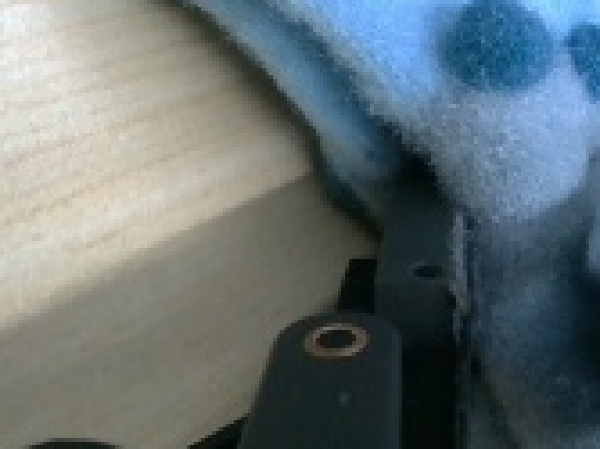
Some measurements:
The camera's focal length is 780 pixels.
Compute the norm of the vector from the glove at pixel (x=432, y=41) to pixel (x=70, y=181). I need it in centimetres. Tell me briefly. Around 4.5 cm, point to point.
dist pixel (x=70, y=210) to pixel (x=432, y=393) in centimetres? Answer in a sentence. My estimate is 4.2 cm.
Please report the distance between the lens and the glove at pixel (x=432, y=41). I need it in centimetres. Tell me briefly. 9.8 cm.
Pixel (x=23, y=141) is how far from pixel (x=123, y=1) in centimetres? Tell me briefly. About 2.2 cm, straight-line.
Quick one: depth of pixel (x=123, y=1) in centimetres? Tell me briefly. Around 9.7 cm.
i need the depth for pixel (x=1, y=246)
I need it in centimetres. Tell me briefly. 8.2 cm.
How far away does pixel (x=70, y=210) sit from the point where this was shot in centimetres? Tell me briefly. 8.7 cm.
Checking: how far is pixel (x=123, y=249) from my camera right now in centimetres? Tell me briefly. Looks like 8.9 cm.
